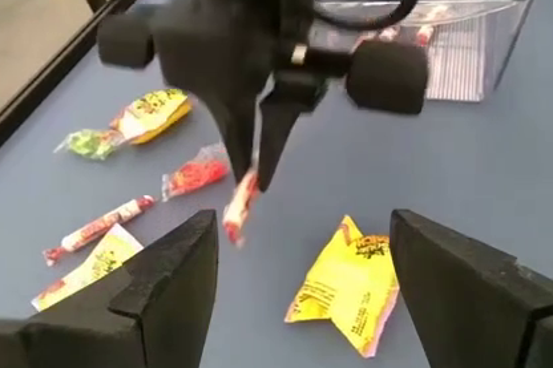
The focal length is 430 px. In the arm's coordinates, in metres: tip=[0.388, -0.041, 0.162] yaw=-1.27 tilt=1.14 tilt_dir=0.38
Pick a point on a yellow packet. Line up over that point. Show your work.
Yellow packet: at (348, 280)
Where the gripper would land: below the image
Offset right in the image ≈ 0.014 m
Offset up in the image ≈ 0.063 m
Image right, in the arm's axes = (cos(yaw), sin(yaw)) = (cos(-1.27), sin(-1.27)) = (0.296, -0.955)
Image up, in the arm's axes = (-sin(yaw), cos(yaw)) = (0.955, 0.296)
Move = offset right × image right + offset up × image up = 0.014 × (0.296, -0.955) + 0.063 × (0.955, 0.296) = (0.064, 0.005) m
Target = tip + move = (0.388, -0.041) + (0.064, 0.005) = (0.452, -0.036) m
Length of the move = √(0.064² + 0.005²) = 0.064 m
Lined up before moving (within 0.02 m)? 0.064 ≥ 0.02, so no
